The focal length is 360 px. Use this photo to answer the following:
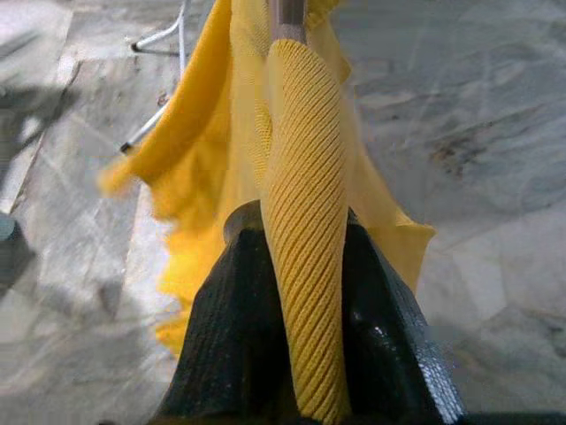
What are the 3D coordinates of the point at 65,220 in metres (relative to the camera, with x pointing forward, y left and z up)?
(0.880, 0.533, -0.028)

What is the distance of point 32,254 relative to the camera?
0.83m

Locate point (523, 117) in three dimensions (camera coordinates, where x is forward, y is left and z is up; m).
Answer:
(1.121, -0.751, 0.286)

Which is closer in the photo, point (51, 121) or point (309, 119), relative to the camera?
point (309, 119)

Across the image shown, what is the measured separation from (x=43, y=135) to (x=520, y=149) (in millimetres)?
1378

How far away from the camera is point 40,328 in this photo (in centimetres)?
74.5

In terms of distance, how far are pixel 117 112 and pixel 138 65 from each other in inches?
9.28

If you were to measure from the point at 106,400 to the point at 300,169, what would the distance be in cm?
78.6

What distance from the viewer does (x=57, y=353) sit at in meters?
0.72

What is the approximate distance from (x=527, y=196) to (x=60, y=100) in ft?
4.54

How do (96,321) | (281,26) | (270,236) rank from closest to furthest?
1. (270,236)
2. (281,26)
3. (96,321)

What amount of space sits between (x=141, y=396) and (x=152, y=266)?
0.27m

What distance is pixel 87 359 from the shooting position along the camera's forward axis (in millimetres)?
712

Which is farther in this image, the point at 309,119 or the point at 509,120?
the point at 509,120

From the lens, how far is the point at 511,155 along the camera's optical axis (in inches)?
40.35

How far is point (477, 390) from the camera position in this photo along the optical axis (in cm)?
69.3

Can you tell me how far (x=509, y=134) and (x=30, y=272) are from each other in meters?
1.33

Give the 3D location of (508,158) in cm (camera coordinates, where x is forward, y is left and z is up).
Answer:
(101.7, -63.8, 14.4)

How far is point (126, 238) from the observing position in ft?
2.81

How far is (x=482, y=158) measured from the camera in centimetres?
101.4

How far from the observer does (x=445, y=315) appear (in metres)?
0.78

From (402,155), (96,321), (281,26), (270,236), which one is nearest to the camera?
(270,236)

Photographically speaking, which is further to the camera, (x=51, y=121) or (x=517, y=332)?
(x=51, y=121)
